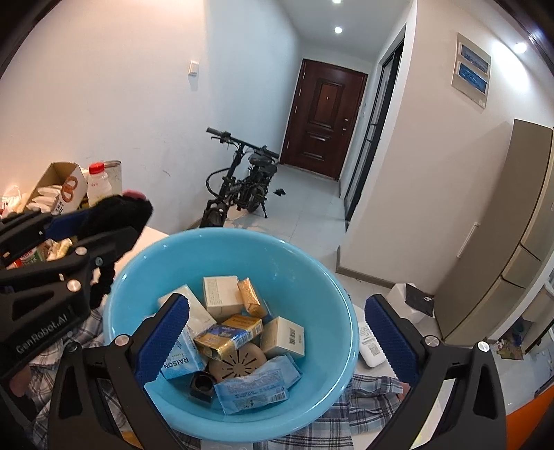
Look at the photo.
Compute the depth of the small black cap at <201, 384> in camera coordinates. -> 200 millimetres.
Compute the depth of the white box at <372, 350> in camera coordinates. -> 311 millimetres.
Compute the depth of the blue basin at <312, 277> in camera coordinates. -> 308 millimetres.
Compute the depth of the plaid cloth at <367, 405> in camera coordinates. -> 223 millimetres.
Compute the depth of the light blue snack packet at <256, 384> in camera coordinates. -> 190 millimetres.
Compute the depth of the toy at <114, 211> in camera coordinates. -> 106 millimetres.
